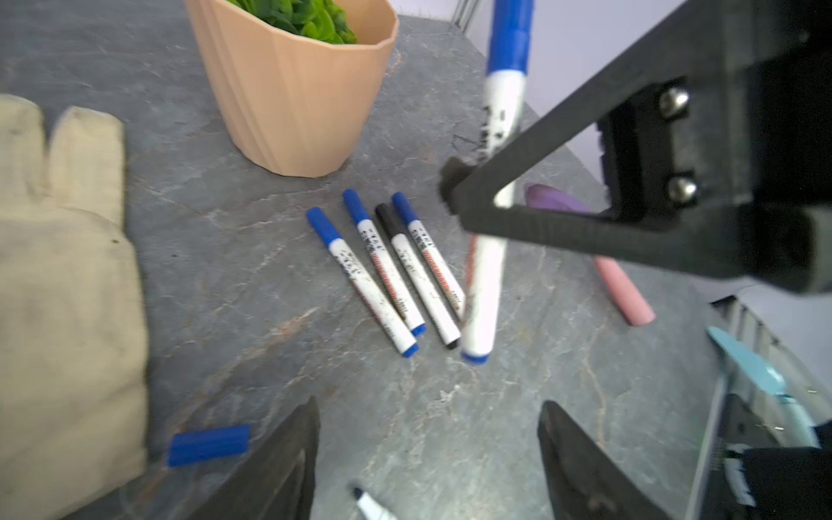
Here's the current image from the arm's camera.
One statement says the loose blue cap at pixel (209,445) is right of the image centre; another says it is left. Which should be accepted, the second or the first? the second
If you had to point to where the loose blue cap at pixel (209,445) isn't, would you point left or right of centre? right
